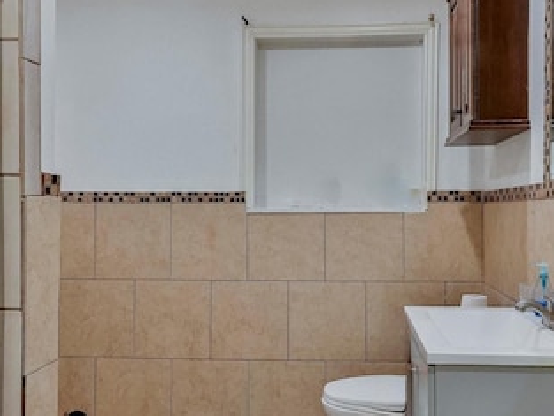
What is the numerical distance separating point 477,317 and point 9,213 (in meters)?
1.46

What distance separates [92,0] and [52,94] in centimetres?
183

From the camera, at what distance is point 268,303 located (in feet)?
9.57

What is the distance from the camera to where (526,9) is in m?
2.05

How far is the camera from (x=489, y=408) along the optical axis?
4.15 ft

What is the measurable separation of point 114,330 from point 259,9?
1.82 meters

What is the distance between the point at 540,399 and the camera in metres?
1.26

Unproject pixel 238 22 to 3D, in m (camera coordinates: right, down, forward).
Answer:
(-0.20, -0.95, 2.99)

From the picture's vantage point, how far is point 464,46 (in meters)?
2.20

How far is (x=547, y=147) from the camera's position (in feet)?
6.17

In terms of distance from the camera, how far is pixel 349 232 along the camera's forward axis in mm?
2893

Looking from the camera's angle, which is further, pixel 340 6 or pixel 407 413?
pixel 340 6

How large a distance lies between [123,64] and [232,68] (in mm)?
582

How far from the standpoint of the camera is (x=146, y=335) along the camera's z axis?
2.97m

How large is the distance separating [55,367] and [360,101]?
2090mm

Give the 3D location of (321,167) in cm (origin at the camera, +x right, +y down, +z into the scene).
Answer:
(24, -21, 303)

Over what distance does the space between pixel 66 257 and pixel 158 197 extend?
586 mm

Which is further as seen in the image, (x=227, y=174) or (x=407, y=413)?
(x=227, y=174)

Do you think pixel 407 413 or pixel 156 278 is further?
pixel 156 278

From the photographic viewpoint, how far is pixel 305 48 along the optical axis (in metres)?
3.04

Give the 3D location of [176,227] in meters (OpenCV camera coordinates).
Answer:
(-0.52, 0.10, 2.98)
